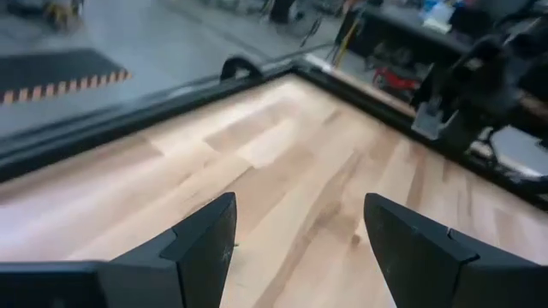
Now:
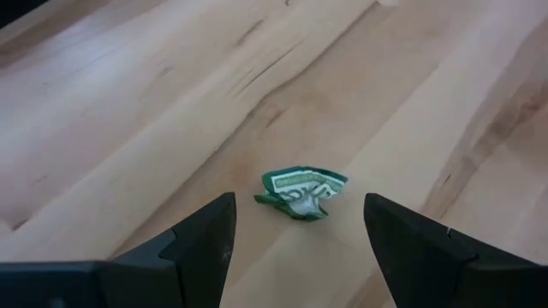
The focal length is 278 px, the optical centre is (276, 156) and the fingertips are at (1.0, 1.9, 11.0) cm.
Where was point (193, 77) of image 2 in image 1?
[150, 199]
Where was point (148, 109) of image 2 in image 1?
[119, 215]
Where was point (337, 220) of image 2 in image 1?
[235, 274]
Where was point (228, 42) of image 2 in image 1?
[171, 183]
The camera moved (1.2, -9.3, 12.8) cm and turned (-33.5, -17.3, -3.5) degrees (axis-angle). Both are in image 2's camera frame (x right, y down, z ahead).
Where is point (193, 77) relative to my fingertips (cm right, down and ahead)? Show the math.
In image 1: (150, 199)
Lens distortion: small
Without the rotation = (150, 199) rotated by (33.5, 17.3, 3.5) degrees = (240, 25)
Disparity in y = 25 − 77 = -52 px
Pixels from centre = 25 − 156 = -131 px
Depth = (focal length × move down − pixels from centre × move ahead) ÷ disparity = (278 × (-9.3) − (-131) × 12.8) ÷ (-52) = (-2585.4 − (-1676.8)) ÷ (-52) = -908.6 ÷ (-52) = 17.5 cm
Right of the camera = (x − centre x) × depth ÷ focal length = (193 − 276) × 17.5 ÷ 278 = -5.2 cm
Down from the camera = (y − centre y) × depth ÷ focal length = (77 − 156) × 17.5 ÷ 278 = -5.0 cm
Offset = (right, down, depth) − fingertips = (-5.2, -5.0, 17.5) − (1.0, 1.9, 11.0) = (-6.2, -6.9, 6.5) cm
Would the fingertips close on that exact spot? no
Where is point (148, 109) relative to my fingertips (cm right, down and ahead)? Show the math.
In image 1: (119, 215)
Lens distortion: small
Without the rotation = (119, 215) rotated by (33.5, 17.3, 3.5) degrees = (214, 41)
Disparity in y = 41 − 109 = -68 px
Pixels from centre = 41 − 156 = -115 px
Depth = (focal length × move down − pixels from centre × move ahead) ÷ disparity = (278 × (-9.3) − (-115) × 12.8) ÷ (-68) = (-2585.4 − (-1472)) ÷ (-68) = -1113.4 ÷ (-68) = 16.4 cm
Right of the camera = (x − centre x) × depth ÷ focal length = (148 − 276) × 16.4 ÷ 278 = -7.6 cm
Down from the camera = (y − centre y) × depth ÷ focal length = (109 − 156) × 16.4 ÷ 278 = -2.8 cm
Offset = (right, down, depth) − fingertips = (-7.6, -2.8, 16.4) − (1.0, 1.9, 11.0) = (-8.6, -4.7, 5.4) cm
Would the fingertips close on that exact spot? no
